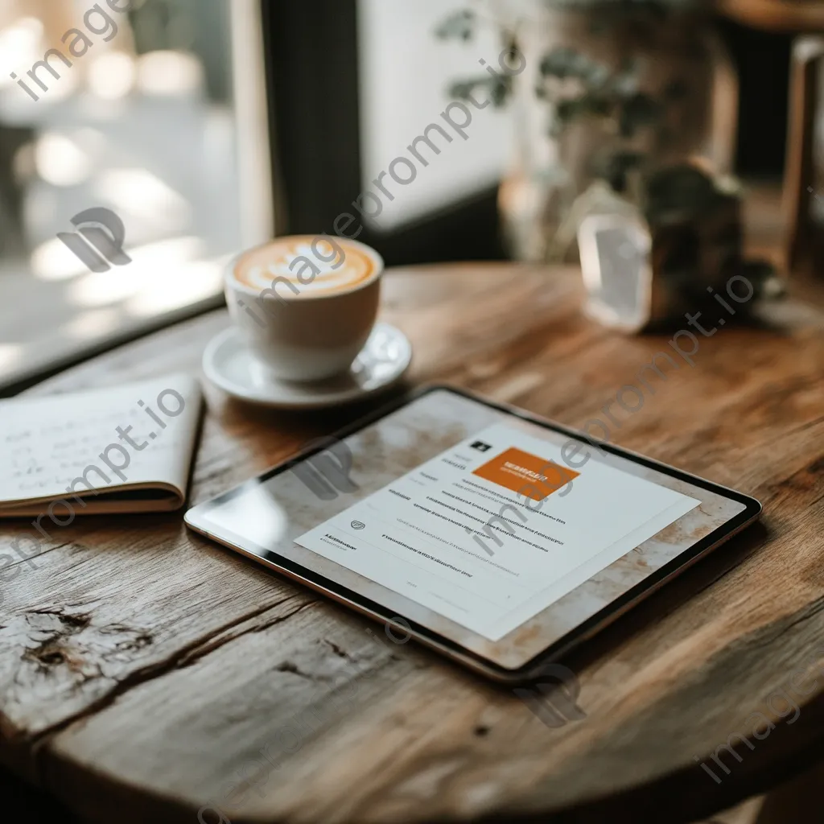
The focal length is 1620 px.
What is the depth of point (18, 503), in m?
0.931
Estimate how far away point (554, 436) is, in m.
0.990
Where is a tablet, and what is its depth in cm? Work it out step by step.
Position in the image: (478, 526)
Edges: (190, 510), (754, 518)
Span in the image = sqrt((754 - 190)**2 + (518 - 510)**2) = 564 px
Real span ~ 31.6 cm
Distance = focal length * real span / span in the image = 1620 * 31.6 / 564 = 90.8 cm
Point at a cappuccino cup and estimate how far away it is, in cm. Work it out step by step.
Position in the image: (305, 302)
Edges: (232, 319), (379, 286)
Span in the image = sqrt((379 - 232)**2 + (319 - 286)**2) = 151 px
Real span ~ 9.5 cm
Distance = focal length * real span / span in the image = 1620 * 9.5 / 151 = 101.9 cm
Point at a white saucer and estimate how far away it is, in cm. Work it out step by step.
Position in the image: (313, 393)
Edges: (206, 376), (409, 364)
Span in the image = sqrt((409 - 206)**2 + (376 - 364)**2) = 203 px
Real span ~ 13.3 cm
Distance = focal length * real span / span in the image = 1620 * 13.3 / 203 = 106.1 cm
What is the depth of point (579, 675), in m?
0.806
